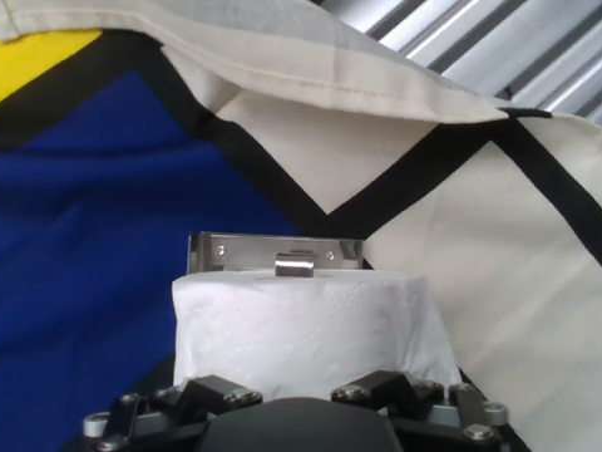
[request] For this image, determine the depth of the spot at pixel (449, 139). Measure in centimetres.
[reply] Approx. 33.5 cm.
[request] For this image, determine the depth of the spot at pixel (100, 148). Measure in centimetres.
[reply] Approx. 33.2 cm.
[request] For this image, determine the depth of the spot at pixel (58, 234). Measure in centimetres.
[reply] Approx. 33.1 cm.
[request] For this image, determine the depth of the spot at pixel (297, 157). Measure in centimetres.
[reply] Approx. 33.2 cm.
